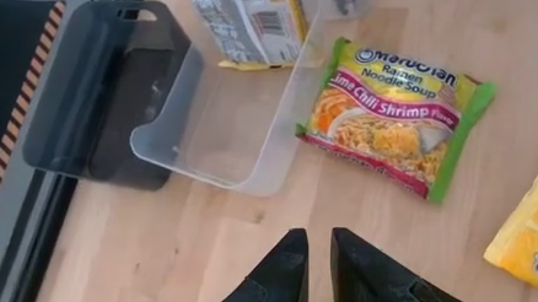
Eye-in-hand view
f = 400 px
The lime-edged packet measures 14 cm across.
The range from the camera to the lime-edged packet is 34 cm.
